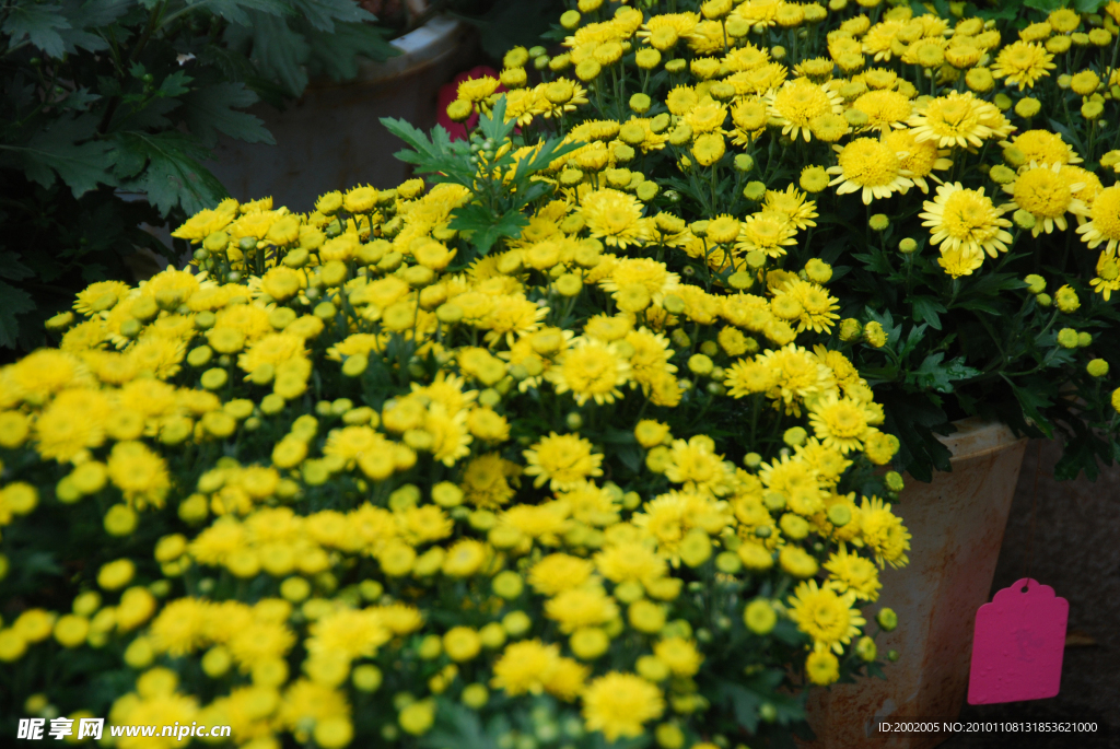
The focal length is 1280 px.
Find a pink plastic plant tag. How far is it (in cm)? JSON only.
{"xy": [1018, 645], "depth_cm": 63.1}
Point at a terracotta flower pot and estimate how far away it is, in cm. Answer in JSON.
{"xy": [932, 596], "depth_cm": 69.2}
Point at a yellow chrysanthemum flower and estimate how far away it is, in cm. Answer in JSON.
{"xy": [966, 221], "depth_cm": 58.4}
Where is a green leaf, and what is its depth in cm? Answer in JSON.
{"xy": [175, 173], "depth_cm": 71.2}
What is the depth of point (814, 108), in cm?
60.6
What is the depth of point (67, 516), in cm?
46.5
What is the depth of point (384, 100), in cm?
94.1
